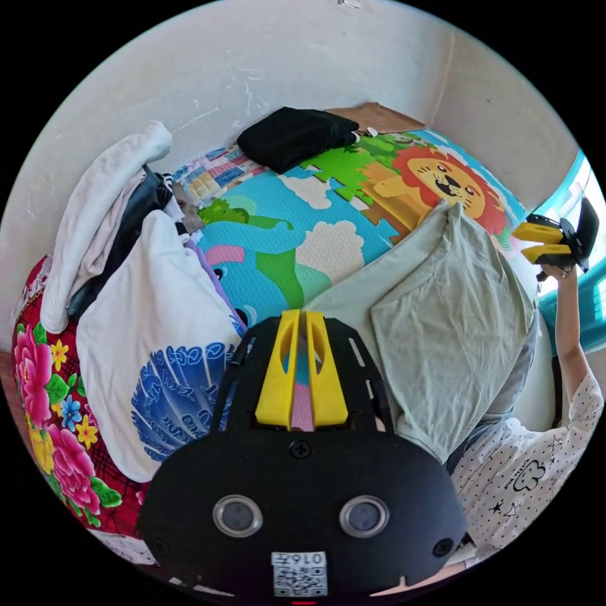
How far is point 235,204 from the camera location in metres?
0.406

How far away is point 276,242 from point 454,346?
16.27 inches

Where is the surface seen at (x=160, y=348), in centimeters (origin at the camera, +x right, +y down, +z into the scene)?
(-16.9, 4.7, 16.3)

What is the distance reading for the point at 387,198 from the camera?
14.58 inches

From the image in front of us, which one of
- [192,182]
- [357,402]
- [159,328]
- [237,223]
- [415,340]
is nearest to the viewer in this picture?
[357,402]

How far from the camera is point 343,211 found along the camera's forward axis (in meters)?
0.370

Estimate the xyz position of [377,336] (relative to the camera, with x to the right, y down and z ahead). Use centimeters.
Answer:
(11.7, 4.5, 26.8)

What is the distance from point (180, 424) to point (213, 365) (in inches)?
3.83

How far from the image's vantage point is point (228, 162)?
485 mm

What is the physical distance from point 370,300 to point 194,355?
262mm

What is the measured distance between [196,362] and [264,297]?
19.5cm

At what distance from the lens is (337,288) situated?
0.290 m

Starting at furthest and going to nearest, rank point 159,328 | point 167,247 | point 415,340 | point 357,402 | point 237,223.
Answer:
point 237,223, point 415,340, point 167,247, point 159,328, point 357,402

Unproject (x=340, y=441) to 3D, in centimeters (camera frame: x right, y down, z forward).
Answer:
(1.2, 4.3, 4.7)

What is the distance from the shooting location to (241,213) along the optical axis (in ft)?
1.295

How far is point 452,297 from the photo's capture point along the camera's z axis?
0.272 m

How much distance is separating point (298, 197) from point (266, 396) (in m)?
0.452

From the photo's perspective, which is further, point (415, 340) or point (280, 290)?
point (280, 290)

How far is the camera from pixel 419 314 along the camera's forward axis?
275mm

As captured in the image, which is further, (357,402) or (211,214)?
(211,214)

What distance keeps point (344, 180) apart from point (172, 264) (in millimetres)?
451

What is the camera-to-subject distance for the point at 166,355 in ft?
0.523

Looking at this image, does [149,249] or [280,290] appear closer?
[149,249]
